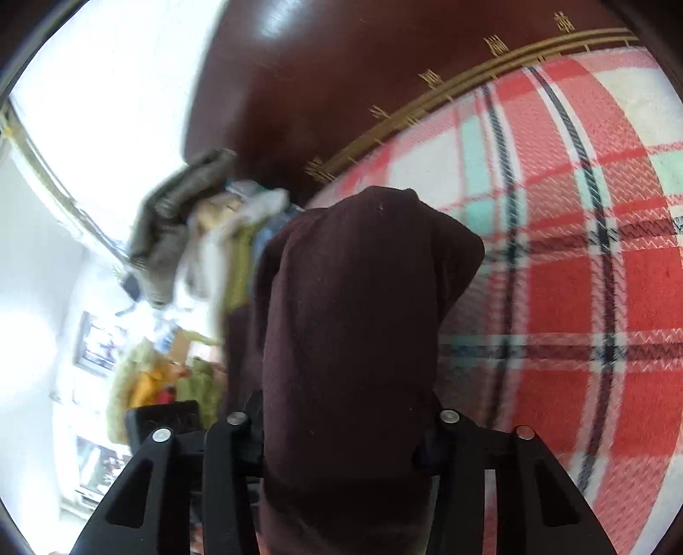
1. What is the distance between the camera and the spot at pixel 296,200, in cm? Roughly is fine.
38cm
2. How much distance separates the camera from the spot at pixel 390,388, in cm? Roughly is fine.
7cm
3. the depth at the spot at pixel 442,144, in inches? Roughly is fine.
8in
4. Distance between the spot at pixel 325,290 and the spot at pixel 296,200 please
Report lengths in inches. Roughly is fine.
13in
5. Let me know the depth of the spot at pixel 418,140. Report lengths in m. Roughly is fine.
0.22m
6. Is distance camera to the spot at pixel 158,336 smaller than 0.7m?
no
